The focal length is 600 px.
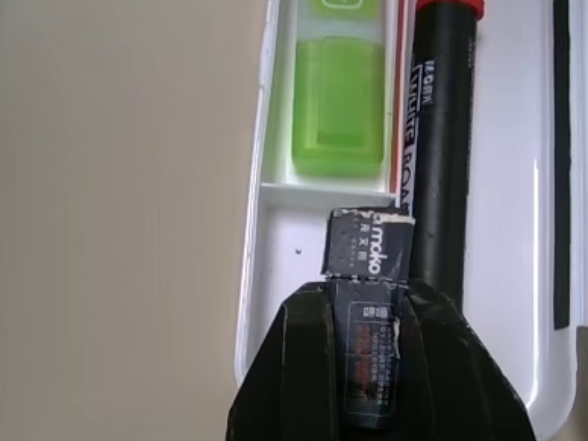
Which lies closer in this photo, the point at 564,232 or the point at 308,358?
the point at 308,358

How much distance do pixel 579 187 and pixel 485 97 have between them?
0.129ft

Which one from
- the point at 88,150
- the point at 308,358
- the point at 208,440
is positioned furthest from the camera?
the point at 88,150

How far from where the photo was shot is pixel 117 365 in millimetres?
164

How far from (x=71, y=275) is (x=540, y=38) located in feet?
0.523

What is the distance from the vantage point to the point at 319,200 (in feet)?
0.553

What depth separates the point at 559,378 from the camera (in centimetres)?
15.6

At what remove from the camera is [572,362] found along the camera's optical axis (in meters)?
0.154

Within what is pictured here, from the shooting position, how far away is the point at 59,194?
0.577 feet

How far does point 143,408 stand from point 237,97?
0.094 m

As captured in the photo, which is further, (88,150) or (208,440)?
(88,150)

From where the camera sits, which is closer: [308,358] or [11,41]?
[308,358]

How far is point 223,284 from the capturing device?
0.170 metres

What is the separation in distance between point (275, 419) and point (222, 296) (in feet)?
0.282

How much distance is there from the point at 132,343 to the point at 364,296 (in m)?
0.080

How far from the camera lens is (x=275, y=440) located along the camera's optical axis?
81 millimetres

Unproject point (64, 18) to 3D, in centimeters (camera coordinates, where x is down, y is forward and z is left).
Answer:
(-6.1, 19.0, 7.0)

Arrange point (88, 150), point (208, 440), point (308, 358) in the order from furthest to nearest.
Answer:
1. point (88, 150)
2. point (208, 440)
3. point (308, 358)

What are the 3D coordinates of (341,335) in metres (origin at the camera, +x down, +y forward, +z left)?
(0.022, 0.113, -0.009)

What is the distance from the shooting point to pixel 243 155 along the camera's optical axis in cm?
18.0

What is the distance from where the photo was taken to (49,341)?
165mm

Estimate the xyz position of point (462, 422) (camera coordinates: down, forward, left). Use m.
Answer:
(0.028, 0.080, -0.023)
